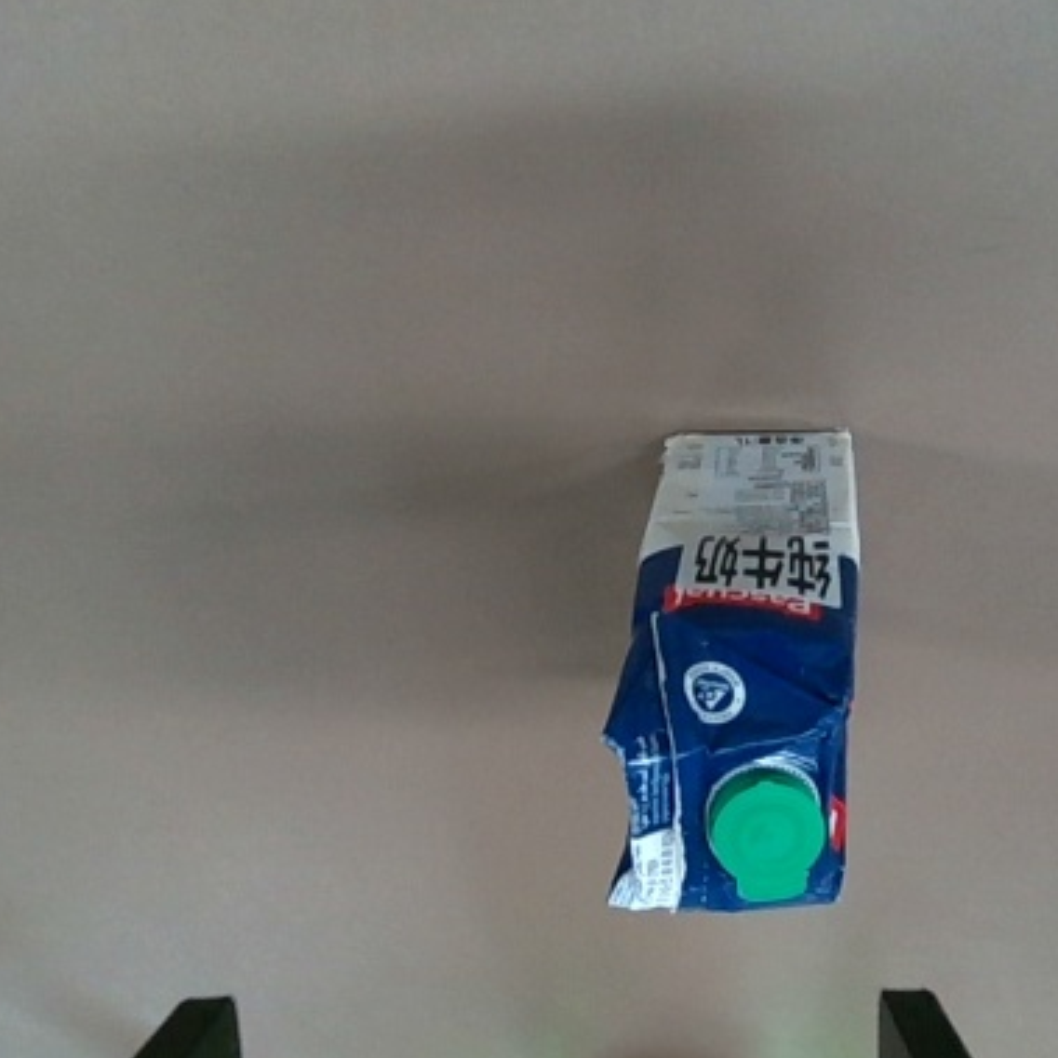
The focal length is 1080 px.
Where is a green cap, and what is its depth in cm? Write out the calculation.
Location: (766, 813)
Edge pixels: (766, 766), (766, 900)
Apparent size = 900 - 766 = 134 px
Real size ≈ 3.8 cm
Depth = focal length × real size / apparent size = 1080 × 3.8 / 134 = 30.6 cm
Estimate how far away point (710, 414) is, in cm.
44.4
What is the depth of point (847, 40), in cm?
36.9
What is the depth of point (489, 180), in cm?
40.8
